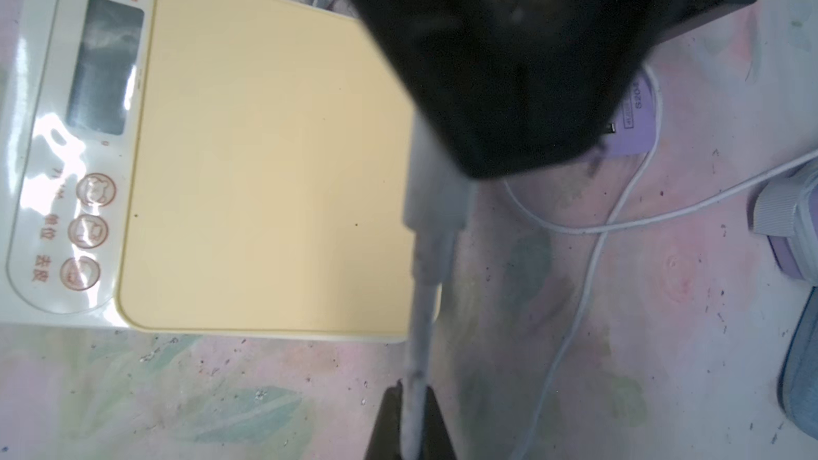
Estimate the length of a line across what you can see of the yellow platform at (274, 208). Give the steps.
Actual span: about 12.9 cm
Edges: (259, 334), (300, 5)
Span in pixels = sqrt((300 - 259)^2 + (334 - 5)^2) = 332 px
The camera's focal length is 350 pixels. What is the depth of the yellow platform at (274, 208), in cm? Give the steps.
Distance from the camera = focal length * actual span / span in pixels = 350 * 12.9 / 332 = 13.6 cm
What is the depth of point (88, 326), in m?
0.136
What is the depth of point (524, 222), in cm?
21.9
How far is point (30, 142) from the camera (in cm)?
13.1
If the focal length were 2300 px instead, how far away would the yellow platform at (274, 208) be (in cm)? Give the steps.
Distance from the camera = focal length * actual span / span in pixels = 2300 * 12.9 / 332 = 89.4 cm
